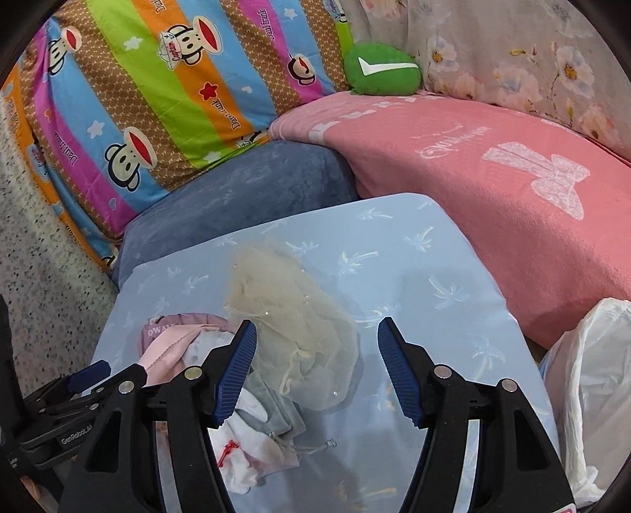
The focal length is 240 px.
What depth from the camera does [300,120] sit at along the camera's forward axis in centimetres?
75.7

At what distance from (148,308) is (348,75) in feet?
3.832

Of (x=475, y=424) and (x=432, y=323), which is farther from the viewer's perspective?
(x=432, y=323)

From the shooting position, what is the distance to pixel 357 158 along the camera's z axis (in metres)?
0.548

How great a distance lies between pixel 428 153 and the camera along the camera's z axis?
1.253 feet

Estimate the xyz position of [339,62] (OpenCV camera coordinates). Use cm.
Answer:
(10.0, -92.1, 82.5)

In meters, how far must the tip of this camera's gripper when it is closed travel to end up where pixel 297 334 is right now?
0.082

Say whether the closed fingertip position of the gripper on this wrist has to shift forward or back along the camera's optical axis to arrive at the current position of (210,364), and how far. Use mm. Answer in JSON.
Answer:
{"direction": "back", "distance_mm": 46}

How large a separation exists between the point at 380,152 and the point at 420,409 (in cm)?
50.7

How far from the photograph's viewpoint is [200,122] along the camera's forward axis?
2.216 ft

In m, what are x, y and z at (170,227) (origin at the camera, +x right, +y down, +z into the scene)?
(-0.376, -0.098, 0.541)

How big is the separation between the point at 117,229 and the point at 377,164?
0.909 metres

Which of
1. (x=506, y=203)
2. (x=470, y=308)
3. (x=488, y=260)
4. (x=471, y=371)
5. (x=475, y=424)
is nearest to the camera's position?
(x=475, y=424)

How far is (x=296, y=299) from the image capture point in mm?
211

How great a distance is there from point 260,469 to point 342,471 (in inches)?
2.56

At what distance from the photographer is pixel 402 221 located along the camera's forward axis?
1.098ft

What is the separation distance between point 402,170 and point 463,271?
270 millimetres

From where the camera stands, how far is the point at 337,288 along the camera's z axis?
0.281m

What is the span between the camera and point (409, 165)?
412mm

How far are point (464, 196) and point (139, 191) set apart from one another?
0.946 meters

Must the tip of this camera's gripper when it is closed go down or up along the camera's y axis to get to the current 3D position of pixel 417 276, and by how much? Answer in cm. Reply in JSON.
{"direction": "up", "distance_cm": 2.5}

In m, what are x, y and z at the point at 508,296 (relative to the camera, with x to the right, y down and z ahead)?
(0.327, 0.054, 0.320)

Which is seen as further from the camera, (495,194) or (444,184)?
(444,184)

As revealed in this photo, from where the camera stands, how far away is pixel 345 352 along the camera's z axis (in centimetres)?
19.5

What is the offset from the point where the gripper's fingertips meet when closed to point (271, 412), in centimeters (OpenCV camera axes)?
(-3.9, 8.5, 4.5)

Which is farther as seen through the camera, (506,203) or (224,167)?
(224,167)

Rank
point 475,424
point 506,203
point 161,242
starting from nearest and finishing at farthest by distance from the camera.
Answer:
point 475,424, point 506,203, point 161,242
